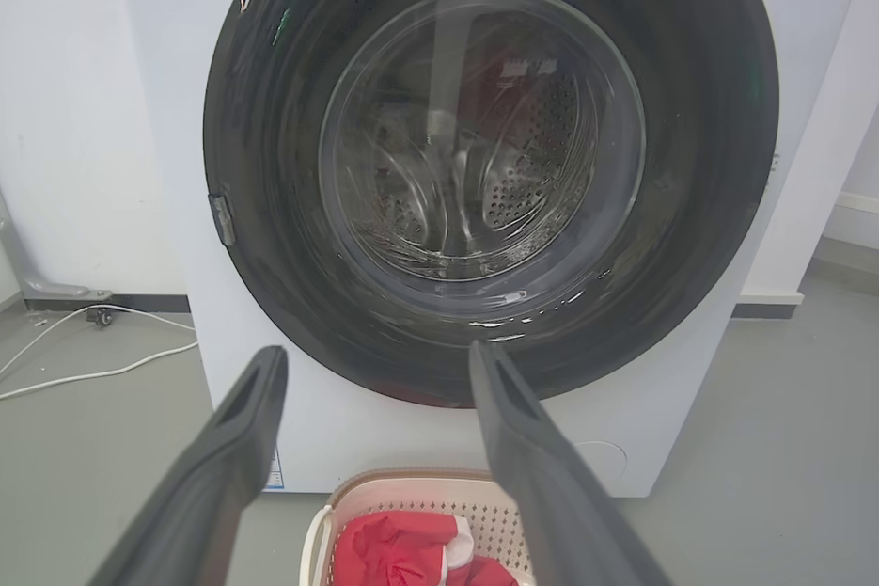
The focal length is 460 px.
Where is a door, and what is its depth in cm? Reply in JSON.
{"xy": [253, 142], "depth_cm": 40.1}
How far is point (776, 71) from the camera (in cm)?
34.4
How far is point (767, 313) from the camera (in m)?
1.19
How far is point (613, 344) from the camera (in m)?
0.47
